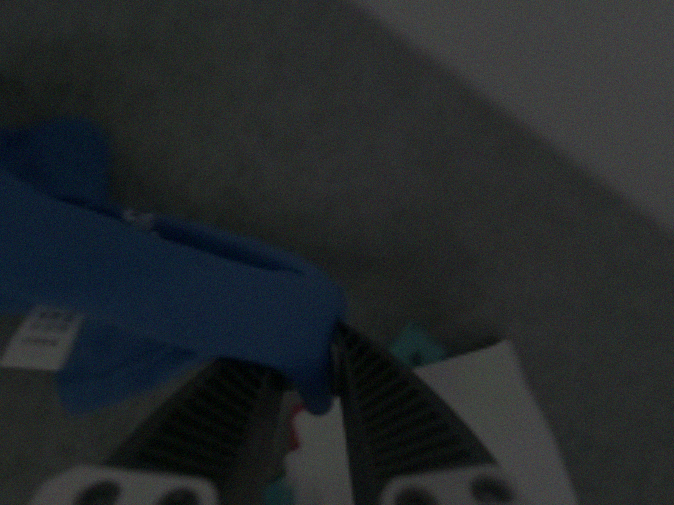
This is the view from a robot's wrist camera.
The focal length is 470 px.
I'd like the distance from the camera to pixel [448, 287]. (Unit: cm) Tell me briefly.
Roughly 39.8 cm from the viewpoint.
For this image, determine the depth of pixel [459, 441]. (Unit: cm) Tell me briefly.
8.7 cm, roughly.
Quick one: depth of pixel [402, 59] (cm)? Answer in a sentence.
I'd estimate 42.1 cm.
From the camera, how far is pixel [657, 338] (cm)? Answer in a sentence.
The depth is 47.6 cm.
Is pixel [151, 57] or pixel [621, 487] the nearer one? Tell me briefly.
Pixel [151, 57], I think.
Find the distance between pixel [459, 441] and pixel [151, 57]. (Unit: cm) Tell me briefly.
Around 34.8 cm.
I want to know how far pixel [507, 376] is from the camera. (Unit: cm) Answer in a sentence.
Its depth is about 33.0 cm.
